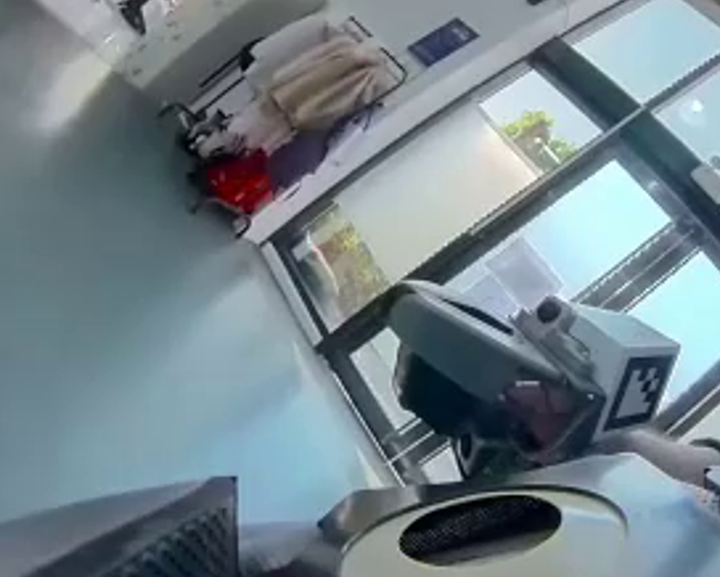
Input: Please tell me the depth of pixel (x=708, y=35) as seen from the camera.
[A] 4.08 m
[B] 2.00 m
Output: [B]
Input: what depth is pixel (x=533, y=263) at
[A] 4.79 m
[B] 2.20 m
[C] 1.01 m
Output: [B]
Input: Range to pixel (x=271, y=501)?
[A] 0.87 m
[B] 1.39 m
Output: [B]
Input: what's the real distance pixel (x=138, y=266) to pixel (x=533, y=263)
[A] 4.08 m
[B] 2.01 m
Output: [B]
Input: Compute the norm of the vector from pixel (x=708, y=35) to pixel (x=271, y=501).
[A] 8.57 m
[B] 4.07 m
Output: [B]
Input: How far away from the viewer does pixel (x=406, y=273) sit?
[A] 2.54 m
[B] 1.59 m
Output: [A]
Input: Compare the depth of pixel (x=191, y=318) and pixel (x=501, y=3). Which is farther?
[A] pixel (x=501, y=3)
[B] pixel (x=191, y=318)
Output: [A]
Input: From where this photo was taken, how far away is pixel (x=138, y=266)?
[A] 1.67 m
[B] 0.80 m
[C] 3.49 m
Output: [A]
